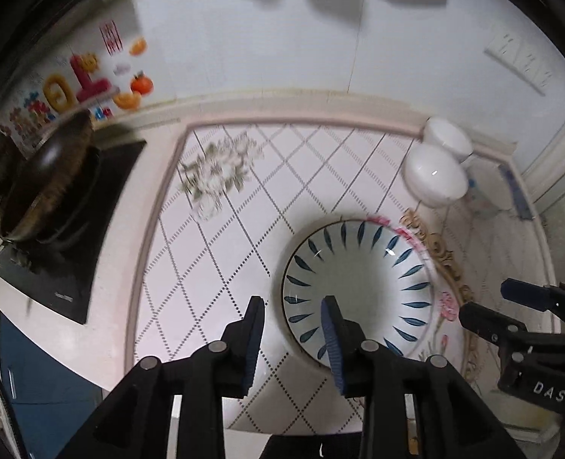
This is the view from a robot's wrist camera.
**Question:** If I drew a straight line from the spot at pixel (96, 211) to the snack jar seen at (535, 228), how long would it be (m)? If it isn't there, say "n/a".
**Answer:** n/a

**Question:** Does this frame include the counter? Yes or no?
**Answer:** yes

